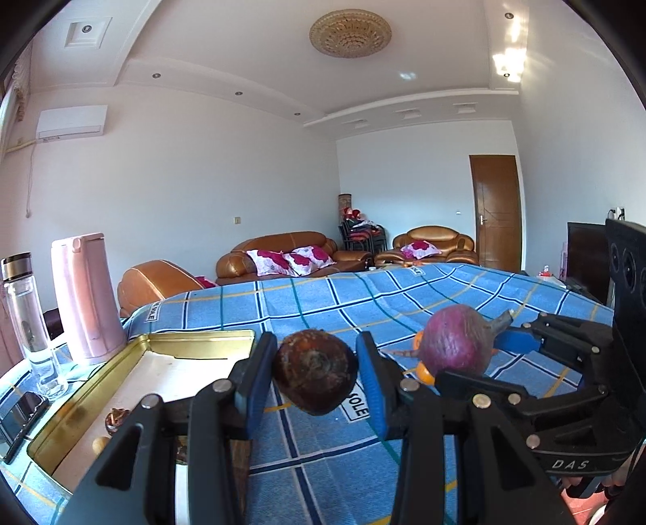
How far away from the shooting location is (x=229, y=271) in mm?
2581

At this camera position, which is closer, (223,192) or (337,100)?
(223,192)

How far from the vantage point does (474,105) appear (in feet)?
8.289

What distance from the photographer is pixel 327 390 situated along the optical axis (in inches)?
3.83

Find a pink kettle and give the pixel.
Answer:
[87, 299]

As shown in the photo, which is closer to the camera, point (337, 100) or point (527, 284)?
point (527, 284)

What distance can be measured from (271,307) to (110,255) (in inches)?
88.71

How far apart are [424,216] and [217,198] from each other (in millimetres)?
3331

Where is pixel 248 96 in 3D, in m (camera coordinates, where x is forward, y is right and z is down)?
(2.588, -0.910, -2.413)

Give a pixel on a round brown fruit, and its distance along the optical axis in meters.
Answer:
(317, 371), 0.099 meters

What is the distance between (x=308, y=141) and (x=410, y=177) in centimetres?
191.8

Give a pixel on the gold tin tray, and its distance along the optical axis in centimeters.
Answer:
[202, 338], 32.0 centimeters

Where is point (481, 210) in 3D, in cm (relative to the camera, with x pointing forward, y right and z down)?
(340.7, 282.9, -111.6)

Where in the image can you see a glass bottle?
(28, 318)

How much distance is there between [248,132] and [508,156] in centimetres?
421.2

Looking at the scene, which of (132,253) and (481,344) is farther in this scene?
(132,253)

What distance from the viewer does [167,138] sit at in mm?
2030

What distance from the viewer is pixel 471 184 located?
3.385m

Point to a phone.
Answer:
(20,416)

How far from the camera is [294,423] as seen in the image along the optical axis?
0.685 feet

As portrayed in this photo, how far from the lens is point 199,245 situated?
2.554m

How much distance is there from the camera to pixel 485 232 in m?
3.448
